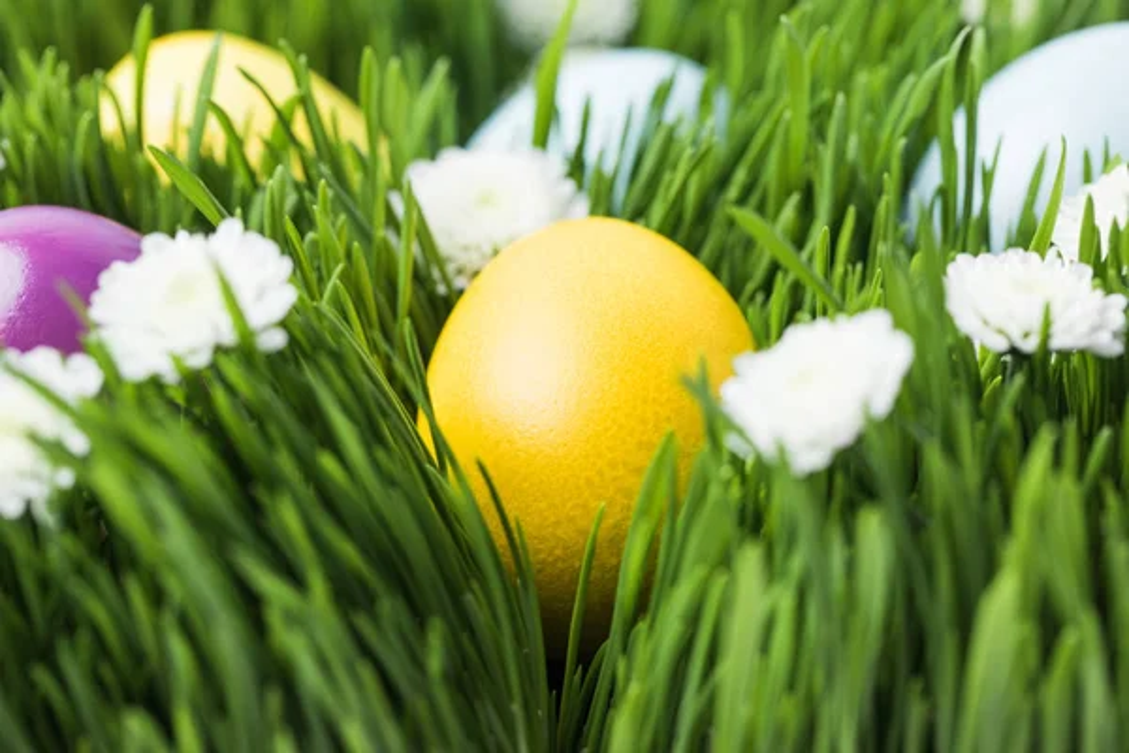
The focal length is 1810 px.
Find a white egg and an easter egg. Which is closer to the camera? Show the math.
White egg: pixel (608, 104), depth ≈ 33.5 cm
Easter egg: pixel (578, 388), depth ≈ 23.8 cm
Comparison: 23.8 < 33.5
Closer to the camera: easter egg
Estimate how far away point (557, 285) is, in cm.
24.7
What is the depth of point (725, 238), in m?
0.290
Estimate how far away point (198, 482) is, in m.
0.199
